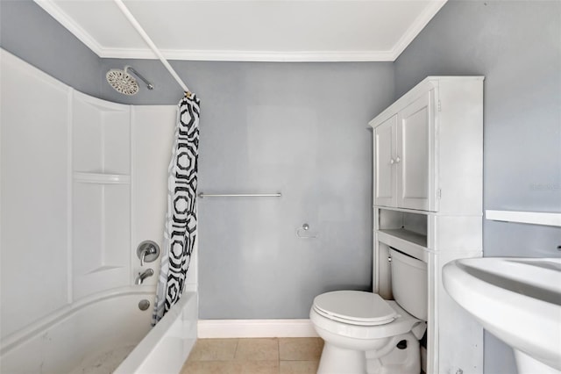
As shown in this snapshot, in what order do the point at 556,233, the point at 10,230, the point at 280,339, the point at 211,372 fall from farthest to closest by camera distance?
the point at 280,339 → the point at 211,372 → the point at 10,230 → the point at 556,233

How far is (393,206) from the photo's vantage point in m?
1.48

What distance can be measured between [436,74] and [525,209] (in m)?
0.88

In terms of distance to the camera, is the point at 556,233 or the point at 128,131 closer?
the point at 556,233

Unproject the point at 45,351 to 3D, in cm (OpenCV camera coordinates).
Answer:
(-128, 89, 128)

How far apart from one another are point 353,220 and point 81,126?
2091 millimetres

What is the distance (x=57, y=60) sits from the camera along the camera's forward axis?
1463 millimetres

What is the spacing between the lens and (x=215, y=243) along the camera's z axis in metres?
1.87

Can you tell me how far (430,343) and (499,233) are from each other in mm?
607

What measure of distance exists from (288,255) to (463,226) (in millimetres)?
1166

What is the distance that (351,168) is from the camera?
1.89 m

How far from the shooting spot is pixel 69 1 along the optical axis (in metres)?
1.38

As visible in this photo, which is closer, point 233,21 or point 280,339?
point 233,21

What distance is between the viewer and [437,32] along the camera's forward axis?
4.54ft

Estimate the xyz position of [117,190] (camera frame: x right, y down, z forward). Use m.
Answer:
(-1.27, 0.02, 1.83)

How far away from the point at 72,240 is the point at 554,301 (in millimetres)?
2318

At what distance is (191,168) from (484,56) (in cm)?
173

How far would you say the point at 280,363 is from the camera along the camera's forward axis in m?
1.58

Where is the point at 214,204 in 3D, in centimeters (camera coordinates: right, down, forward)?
(-53, 14, 187)

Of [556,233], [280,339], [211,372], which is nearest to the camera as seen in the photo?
[556,233]

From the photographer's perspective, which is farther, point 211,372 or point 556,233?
point 211,372

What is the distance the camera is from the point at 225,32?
64.1 inches

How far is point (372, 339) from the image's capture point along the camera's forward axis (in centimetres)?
123
